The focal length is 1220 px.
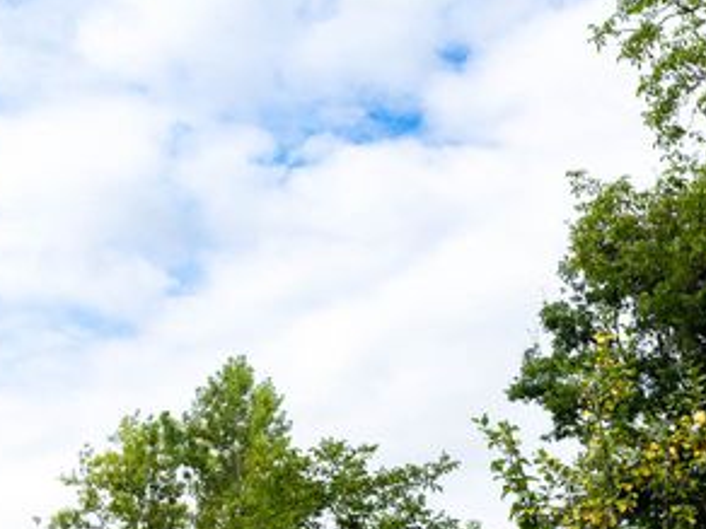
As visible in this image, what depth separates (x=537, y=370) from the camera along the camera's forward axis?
1218 inches

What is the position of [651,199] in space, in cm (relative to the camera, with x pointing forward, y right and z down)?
(2329, 552, -124)

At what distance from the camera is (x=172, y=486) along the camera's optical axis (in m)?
29.1

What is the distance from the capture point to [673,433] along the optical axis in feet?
37.3

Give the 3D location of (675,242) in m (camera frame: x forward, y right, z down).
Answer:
(19.72, 5.02, -0.37)

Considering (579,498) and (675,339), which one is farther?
(675,339)

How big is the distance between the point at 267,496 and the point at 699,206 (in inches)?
547

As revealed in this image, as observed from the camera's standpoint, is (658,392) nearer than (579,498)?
No

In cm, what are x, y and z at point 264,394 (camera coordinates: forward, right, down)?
(3454, -252, 365)

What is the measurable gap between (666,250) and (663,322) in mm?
10120

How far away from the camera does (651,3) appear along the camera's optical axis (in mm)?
17754

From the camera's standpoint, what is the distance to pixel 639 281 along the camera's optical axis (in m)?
30.3

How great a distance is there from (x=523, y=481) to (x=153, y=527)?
18.3m

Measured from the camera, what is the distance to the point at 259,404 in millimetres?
33946

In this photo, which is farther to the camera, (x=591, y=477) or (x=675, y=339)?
(x=675, y=339)

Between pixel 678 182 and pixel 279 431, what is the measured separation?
17.4 m

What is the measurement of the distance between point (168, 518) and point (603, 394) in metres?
18.1

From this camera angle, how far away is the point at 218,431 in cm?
3361

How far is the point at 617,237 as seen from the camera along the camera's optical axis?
2189 centimetres

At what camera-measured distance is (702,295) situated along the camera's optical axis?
2974 centimetres

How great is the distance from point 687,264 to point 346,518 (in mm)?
13004
